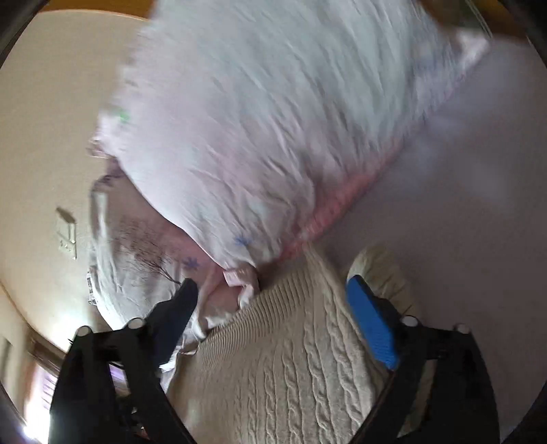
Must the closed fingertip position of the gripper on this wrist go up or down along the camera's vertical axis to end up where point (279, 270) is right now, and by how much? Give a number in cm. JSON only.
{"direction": "down", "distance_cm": 2.5}

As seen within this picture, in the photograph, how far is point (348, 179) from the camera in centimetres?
20.4

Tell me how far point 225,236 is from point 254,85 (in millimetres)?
157

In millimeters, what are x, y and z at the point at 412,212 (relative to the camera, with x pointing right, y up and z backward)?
(114, 9, -145)

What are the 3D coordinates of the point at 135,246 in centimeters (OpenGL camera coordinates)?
(-21.9, -3.6, -28.5)

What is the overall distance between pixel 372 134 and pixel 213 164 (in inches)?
5.72

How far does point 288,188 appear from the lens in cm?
19.2

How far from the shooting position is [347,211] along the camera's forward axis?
0.723ft

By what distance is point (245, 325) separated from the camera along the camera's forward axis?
10.09 inches

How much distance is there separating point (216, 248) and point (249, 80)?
0.618ft

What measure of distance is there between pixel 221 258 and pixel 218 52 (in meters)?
0.230

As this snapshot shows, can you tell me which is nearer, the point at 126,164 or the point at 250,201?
the point at 250,201

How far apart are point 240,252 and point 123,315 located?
0.326 metres

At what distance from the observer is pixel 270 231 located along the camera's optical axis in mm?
225

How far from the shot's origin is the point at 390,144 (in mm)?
176

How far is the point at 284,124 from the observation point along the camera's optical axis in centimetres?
15.3

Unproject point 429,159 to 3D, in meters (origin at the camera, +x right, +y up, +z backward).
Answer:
(0.140, 0.058, -0.144)

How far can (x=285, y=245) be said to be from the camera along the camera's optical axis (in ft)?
0.825

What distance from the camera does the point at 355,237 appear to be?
0.631 ft

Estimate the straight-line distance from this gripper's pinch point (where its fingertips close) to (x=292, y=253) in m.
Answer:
0.139

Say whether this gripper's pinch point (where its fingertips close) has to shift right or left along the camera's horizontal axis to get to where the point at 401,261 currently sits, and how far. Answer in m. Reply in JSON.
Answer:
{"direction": "right", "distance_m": 0.096}

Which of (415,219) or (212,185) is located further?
(212,185)

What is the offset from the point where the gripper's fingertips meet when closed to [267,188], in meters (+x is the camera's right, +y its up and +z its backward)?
(-0.006, 0.069, -0.059)

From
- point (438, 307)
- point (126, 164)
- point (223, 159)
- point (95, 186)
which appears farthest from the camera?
point (95, 186)

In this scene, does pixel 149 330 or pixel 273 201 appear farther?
pixel 273 201

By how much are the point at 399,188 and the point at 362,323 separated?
0.442ft

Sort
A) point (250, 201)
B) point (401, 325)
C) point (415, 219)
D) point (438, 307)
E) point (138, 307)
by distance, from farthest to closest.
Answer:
point (138, 307)
point (250, 201)
point (415, 219)
point (438, 307)
point (401, 325)
